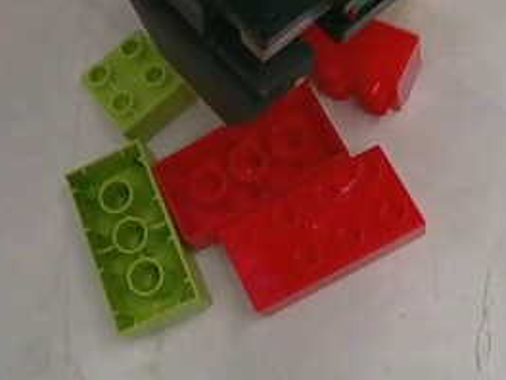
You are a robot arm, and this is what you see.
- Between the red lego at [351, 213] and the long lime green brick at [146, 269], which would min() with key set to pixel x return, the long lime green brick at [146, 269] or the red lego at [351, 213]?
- The long lime green brick.
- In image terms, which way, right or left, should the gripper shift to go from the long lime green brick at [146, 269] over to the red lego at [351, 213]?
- Right.
